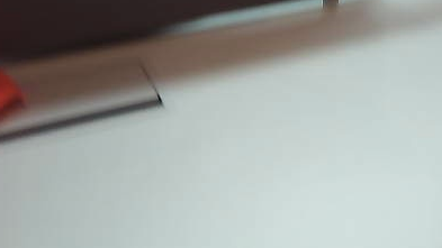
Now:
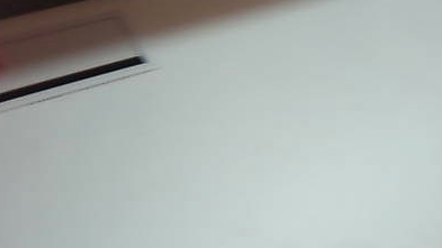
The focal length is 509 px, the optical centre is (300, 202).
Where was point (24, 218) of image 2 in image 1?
[40, 244]
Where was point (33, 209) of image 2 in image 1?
[49, 236]
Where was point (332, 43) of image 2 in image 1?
[338, 92]
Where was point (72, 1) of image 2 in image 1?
[98, 47]
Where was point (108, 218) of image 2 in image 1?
[119, 247]
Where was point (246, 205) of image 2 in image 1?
[250, 240]
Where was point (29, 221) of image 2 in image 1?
[45, 247]
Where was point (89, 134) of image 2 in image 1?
[106, 168]
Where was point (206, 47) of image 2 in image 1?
[220, 92]
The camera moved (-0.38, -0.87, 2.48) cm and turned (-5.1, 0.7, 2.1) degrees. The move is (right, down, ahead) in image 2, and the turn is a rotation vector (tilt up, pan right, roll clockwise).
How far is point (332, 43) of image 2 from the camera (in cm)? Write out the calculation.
In image 1: (338, 92)
Lens distortion: small
With the camera's turn undone = (338, 92) rotated by (5.1, -0.7, -2.1) degrees = (328, 42)
Parallax in x = 328 − 332 = -4 px, too small to triangulate
Depth by eye ≈ 63.7 cm
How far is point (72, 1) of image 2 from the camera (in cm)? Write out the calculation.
In image 1: (98, 47)
Lens distortion: small
With the camera's turn undone = (98, 47) rotated by (5.1, -0.7, -2.1) degrees = (78, 3)
Parallax in x = 78 − 72 = 6 px, too small to triangulate
Depth by eye ≈ 64.1 cm
